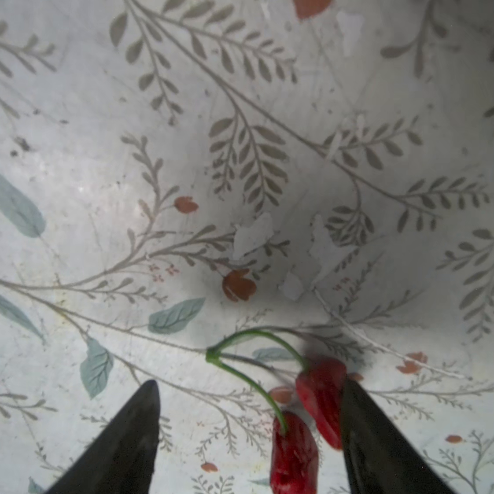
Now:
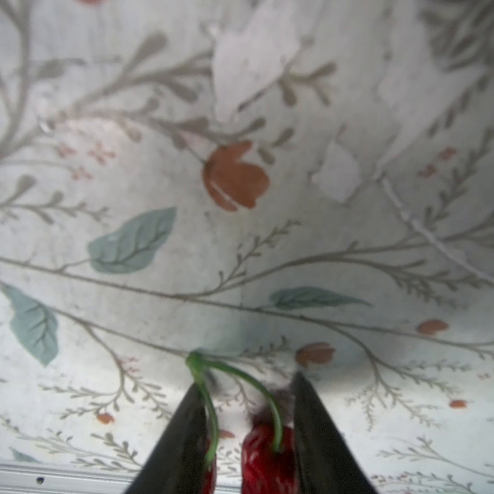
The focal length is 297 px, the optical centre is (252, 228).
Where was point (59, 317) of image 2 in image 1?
[115, 361]
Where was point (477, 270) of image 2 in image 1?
[373, 341]
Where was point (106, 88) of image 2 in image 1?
[182, 243]
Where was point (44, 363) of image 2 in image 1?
[91, 396]
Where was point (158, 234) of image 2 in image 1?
[192, 311]
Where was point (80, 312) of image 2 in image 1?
[131, 358]
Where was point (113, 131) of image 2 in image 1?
[181, 260]
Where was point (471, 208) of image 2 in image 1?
[362, 307]
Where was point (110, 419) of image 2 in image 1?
hidden
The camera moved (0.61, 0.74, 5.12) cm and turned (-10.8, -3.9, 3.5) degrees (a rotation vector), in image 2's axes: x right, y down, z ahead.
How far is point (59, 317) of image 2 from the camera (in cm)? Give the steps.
Same point in image 1: (115, 361)
Lens distortion: small, but non-square pixels can throw off triangulation
Depth by eye ≈ 7.5 cm
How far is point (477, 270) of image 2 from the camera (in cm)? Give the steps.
Same point in image 1: (373, 341)
Lens distortion: small, but non-square pixels can throw off triangulation
Depth by eye ≈ 6.8 cm
